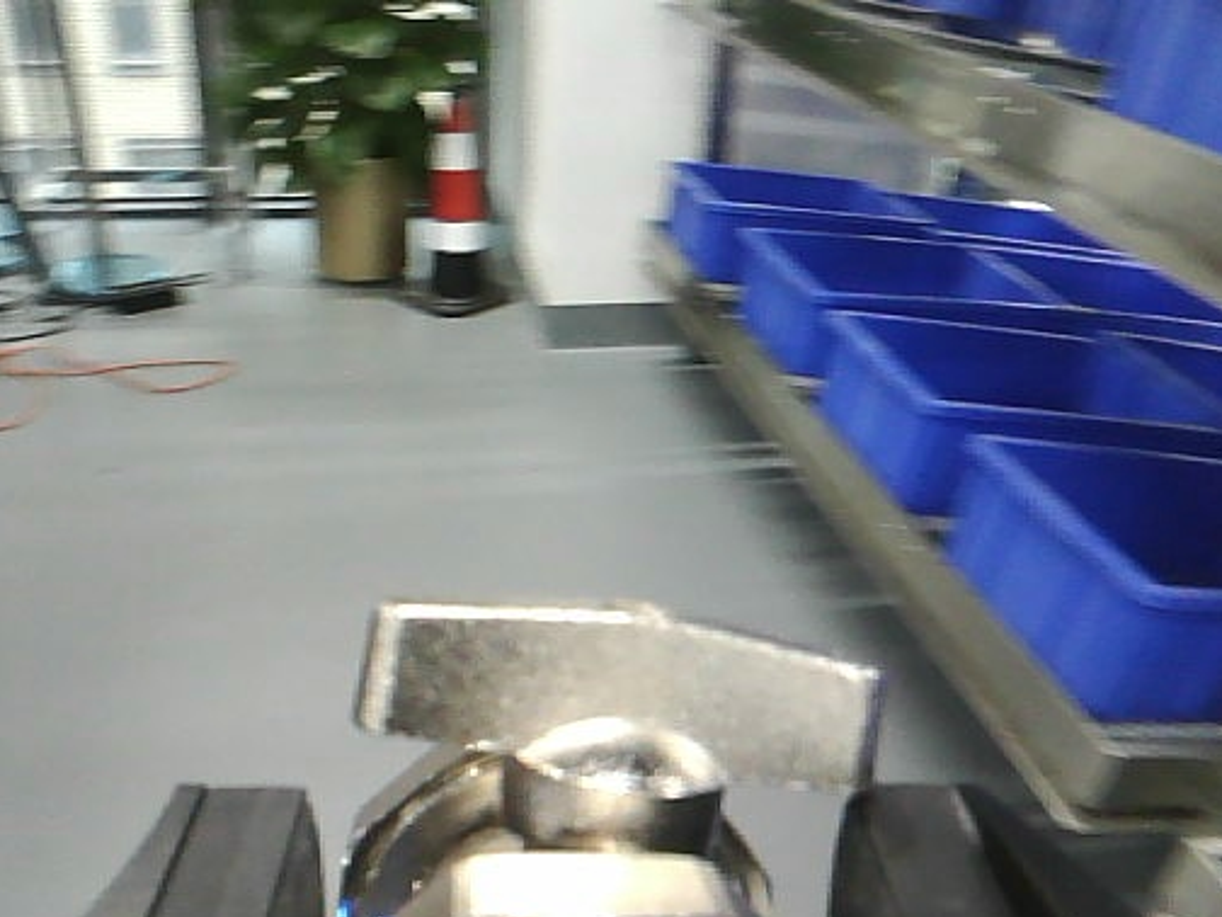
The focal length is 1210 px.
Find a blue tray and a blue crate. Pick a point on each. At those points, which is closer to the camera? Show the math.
Blue tray: pixel (789, 268), depth: about 201.5 cm
Blue crate: pixel (1075, 522), depth: about 125.4 cm
Comparison: 125.4 < 201.5
Closer to the camera: blue crate
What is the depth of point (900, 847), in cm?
11.3
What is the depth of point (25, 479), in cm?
234.2
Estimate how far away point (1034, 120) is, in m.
1.312
